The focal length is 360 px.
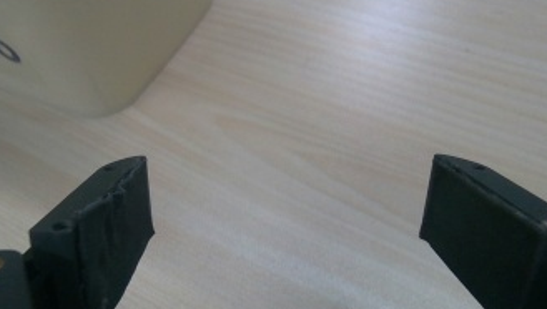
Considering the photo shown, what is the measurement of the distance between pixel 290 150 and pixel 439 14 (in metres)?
0.16

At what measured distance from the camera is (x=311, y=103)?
0.21m

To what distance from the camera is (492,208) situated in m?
0.07

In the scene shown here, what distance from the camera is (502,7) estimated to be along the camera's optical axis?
26.4 cm

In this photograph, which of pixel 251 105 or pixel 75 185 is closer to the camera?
pixel 75 185

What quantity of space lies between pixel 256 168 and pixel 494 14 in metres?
0.21

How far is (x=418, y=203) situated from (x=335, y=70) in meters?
0.10

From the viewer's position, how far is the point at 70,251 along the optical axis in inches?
2.33

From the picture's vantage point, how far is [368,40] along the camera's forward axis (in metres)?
0.24

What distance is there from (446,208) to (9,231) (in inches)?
7.48

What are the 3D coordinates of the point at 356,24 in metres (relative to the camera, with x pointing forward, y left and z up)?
(0.252, -0.057, 0.091)

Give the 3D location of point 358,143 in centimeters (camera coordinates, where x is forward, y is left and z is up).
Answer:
(19.9, -4.6, 0.6)

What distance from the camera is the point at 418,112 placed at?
0.21m

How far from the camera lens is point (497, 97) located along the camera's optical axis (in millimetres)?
218

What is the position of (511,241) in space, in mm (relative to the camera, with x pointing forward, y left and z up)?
(71, -45, -16)

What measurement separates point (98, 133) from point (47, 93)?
0.04m

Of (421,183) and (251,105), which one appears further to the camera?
(251,105)

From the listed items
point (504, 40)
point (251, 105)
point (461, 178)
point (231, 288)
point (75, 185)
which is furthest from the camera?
point (504, 40)

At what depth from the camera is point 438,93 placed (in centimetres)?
21.8

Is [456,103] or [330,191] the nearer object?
[330,191]

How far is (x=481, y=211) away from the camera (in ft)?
0.25

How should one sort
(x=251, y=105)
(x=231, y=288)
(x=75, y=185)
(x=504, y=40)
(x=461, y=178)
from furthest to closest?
(x=504, y=40)
(x=251, y=105)
(x=75, y=185)
(x=231, y=288)
(x=461, y=178)

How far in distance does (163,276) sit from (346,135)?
0.12 m
